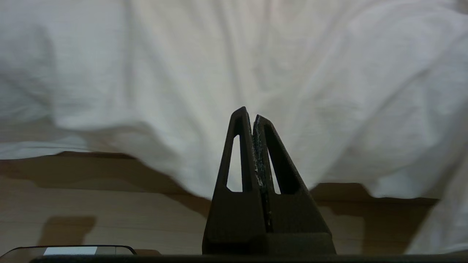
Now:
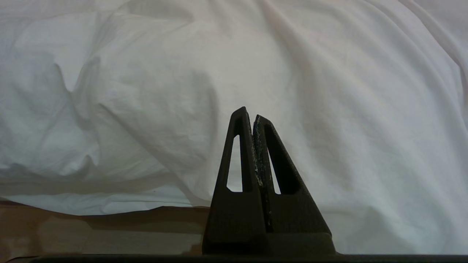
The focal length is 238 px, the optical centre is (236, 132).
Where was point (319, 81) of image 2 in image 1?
[134, 33]
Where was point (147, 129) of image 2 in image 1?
[10, 73]
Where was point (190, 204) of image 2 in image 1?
[87, 149]
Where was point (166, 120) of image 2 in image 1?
[21, 65]
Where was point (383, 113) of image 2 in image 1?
[170, 54]
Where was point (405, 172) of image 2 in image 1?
[175, 96]
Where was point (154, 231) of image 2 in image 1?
[91, 189]
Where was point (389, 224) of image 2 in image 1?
[157, 134]
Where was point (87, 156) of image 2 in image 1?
out of view
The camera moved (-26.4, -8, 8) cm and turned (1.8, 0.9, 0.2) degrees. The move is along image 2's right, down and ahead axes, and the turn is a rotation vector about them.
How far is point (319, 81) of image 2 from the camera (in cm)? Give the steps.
Match in image 1: (134, 33)
Lens distortion: small
With the camera's turn undone = (134, 33) rotated by (-1.8, -0.9, -0.2) degrees = (131, 41)
Shift in x = 131 − 319 = -188 px
Pixels from centre = 131 − 236 = -105 px
Depth = (focal length × move right − pixels from centre × move ahead) / shift = (238 × (-26.4) − (-105) × 8) / (-188) = (-6283.2 − (-840)) / (-188) = -5443.2 / (-188) = 29.0 cm
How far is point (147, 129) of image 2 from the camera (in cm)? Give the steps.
Match in image 1: (10, 73)
Lens distortion: small
With the camera's turn undone = (10, 73) rotated by (-1.8, -0.9, -0.2) degrees = (4, 81)
Shift in x = 4 − 147 = -143 px
Pixels from centre = 4 − 236 = -232 px
Depth = (focal length × move right − pixels from centre × move ahead) / shift = (238 × (-26.4) − (-232) × 8) / (-143) = (-6283.2 − (-1856)) / (-143) = -4427.2 / (-143) = 31.0 cm
